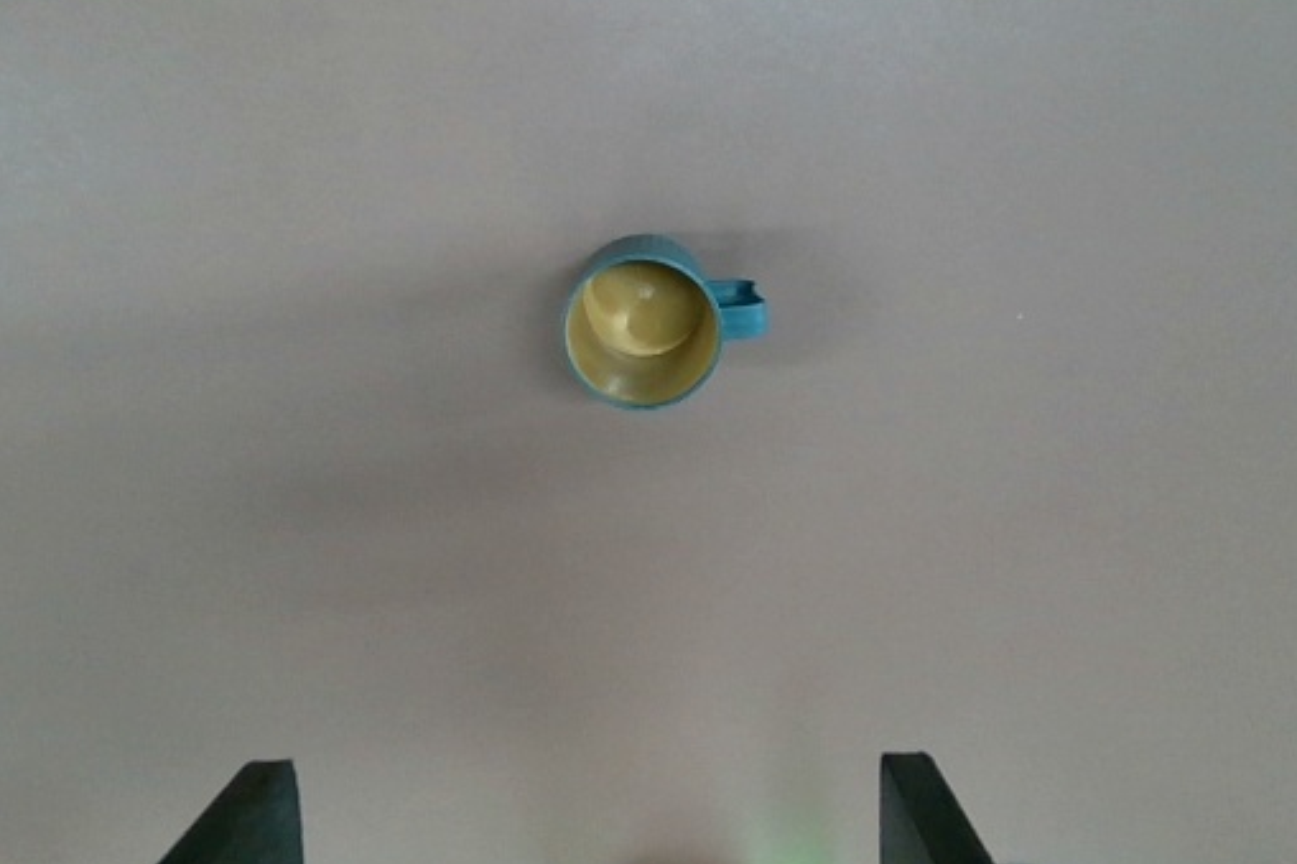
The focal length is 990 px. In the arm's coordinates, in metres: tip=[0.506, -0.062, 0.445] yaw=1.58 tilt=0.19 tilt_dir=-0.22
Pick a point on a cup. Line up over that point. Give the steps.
Cup: pixel (651, 324)
Spot straight below the gripper: (662, 295)
Offset right in the image ≈ -0.006 m
Offset up in the image ≈ -0.018 m
Image right, in the arm's axes = (cos(yaw), sin(yaw)) = (cos(1.58), sin(1.58)) = (-0.009, 1.000)
Image up, in the arm's axes = (-sin(yaw), cos(yaw)) = (-1.000, -0.009)
Move = offset right · image right + offset up · image up = -0.006 · (-0.009, 1.000) + (-0.018) · (-1.000, -0.009) = (0.018, -0.006) m
New position = tip + move = (0.506, -0.062) + (0.018, -0.006) = (0.524, -0.068) m
Length of the move = √(0.018² + (-0.006)²) = 0.019 m
Lined up already (within 0.02 m)? 0.019 < 0.02, so yes
